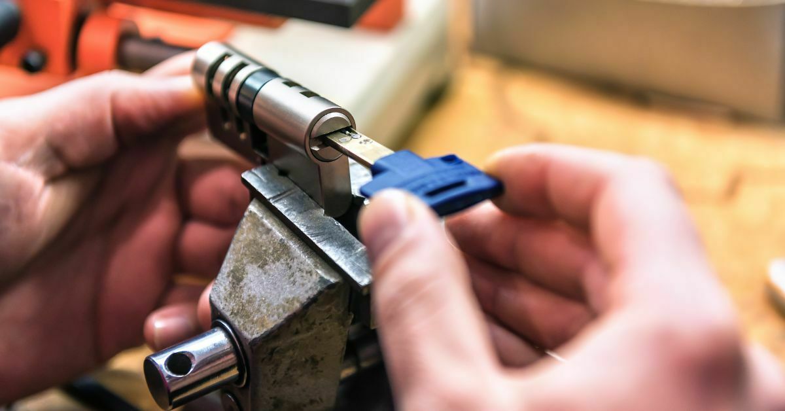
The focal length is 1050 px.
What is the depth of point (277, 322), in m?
0.255
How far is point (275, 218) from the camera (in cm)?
27.5
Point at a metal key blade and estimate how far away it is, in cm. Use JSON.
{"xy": [356, 146], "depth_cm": 25.7}
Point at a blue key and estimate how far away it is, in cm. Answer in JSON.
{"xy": [417, 173], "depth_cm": 24.0}
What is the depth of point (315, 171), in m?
0.269
